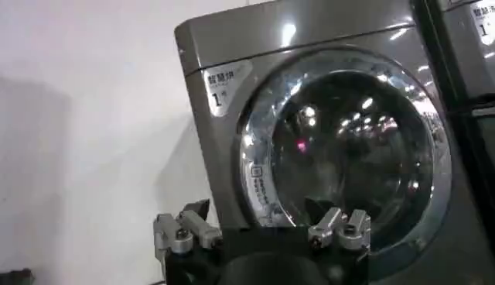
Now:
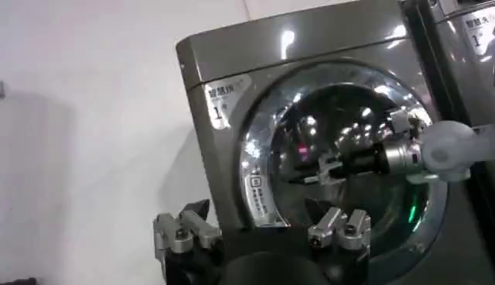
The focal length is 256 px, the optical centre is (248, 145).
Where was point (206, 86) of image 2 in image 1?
[206, 72]
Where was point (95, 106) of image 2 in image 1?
[92, 96]
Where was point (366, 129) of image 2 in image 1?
[366, 121]
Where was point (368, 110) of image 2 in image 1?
[370, 100]
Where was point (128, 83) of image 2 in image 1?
[125, 72]
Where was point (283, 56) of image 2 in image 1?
[284, 43]
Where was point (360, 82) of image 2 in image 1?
[363, 70]
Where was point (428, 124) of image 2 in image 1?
[432, 116]
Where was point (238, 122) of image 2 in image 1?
[238, 111]
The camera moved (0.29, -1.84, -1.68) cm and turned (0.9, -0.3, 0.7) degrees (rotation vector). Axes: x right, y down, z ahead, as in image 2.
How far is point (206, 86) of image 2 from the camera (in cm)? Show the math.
Same point in image 1: (206, 72)
Lens distortion: small
Corrected for the turn = (206, 72) rotated by (-0.9, 0.3, -0.7) degrees = (207, 77)
Disparity in y = 77 - 86 = -9 px, too small to triangulate
Depth ≈ 65.9 cm
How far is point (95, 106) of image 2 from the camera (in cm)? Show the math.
Same point in image 1: (92, 96)
Lens distortion: small
Corrected for the turn = (92, 96) rotated by (-0.9, 0.3, -0.7) degrees = (94, 102)
Disparity in y = 102 - 106 = -4 px, too small to triangulate
Depth ≈ 134.1 cm
